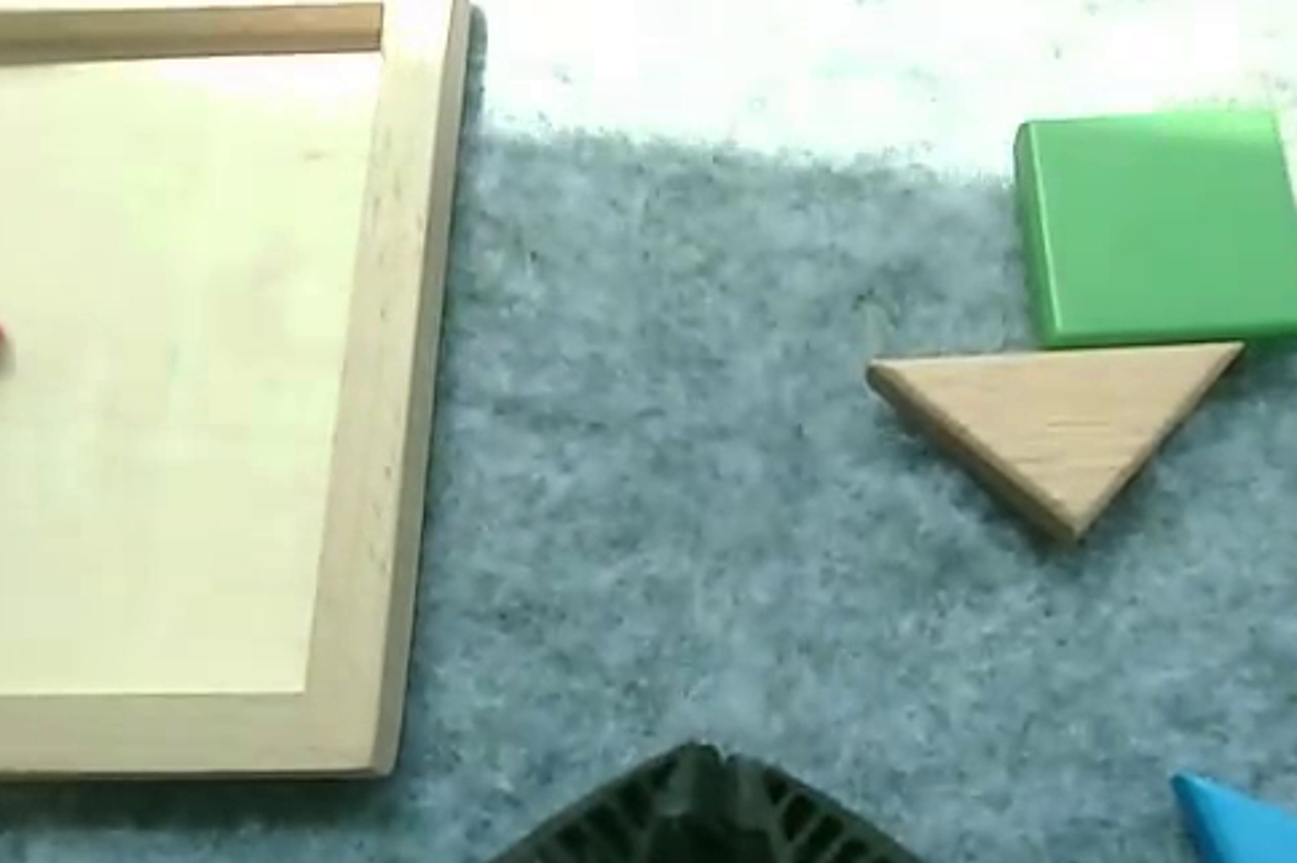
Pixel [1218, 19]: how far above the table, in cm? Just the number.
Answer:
0.0
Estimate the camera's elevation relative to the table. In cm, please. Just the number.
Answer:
15.2
